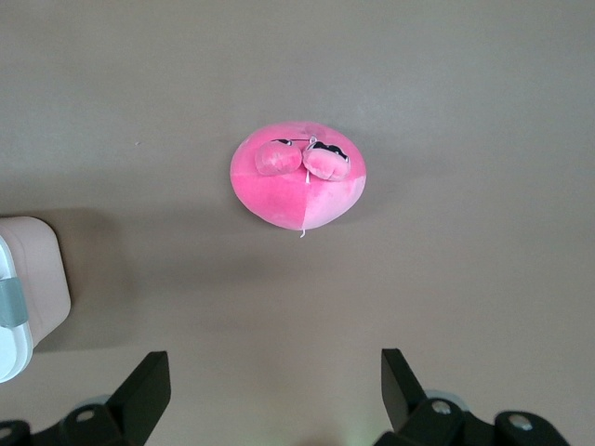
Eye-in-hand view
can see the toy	Yep
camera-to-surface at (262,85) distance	550mm
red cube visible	Nope
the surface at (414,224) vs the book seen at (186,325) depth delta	Not in this picture
